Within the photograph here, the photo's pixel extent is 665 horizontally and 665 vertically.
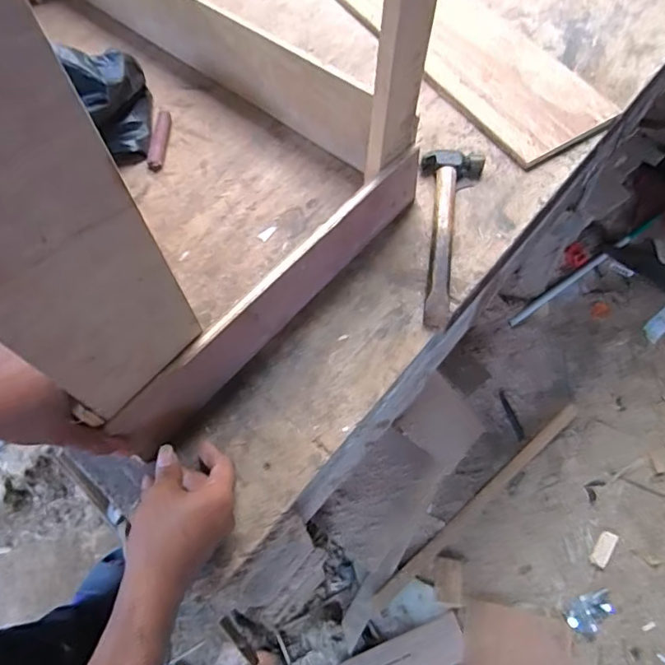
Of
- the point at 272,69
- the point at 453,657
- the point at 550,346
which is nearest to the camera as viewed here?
the point at 272,69

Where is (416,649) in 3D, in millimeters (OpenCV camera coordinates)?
(178, 669, 1067)

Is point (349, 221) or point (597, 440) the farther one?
point (597, 440)

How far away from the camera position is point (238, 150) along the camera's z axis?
0.713 meters

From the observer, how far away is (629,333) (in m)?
1.401

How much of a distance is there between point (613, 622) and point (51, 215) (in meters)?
1.314

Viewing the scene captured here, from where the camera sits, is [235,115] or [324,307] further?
[235,115]

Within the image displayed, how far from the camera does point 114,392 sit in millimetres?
425

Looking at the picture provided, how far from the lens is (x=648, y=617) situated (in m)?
1.089

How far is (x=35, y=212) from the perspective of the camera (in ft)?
0.895

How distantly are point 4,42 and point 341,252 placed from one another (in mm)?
396

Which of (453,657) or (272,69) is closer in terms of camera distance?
(272,69)

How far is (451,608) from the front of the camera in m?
1.098

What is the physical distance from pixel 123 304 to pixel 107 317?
0.57 inches

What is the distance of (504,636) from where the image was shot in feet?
3.535

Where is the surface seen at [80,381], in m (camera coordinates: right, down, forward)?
(-0.192, 0.037, 0.385)

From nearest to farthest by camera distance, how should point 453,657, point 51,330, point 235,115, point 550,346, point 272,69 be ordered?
point 51,330
point 272,69
point 235,115
point 453,657
point 550,346

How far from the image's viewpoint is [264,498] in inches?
19.53

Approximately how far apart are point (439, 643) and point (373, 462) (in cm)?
56.2

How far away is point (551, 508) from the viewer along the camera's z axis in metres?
1.218

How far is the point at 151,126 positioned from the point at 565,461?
1.180 metres

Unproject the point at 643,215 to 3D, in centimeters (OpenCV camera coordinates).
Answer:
(94.7, -35.7, 154.3)

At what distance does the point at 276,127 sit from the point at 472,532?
975mm
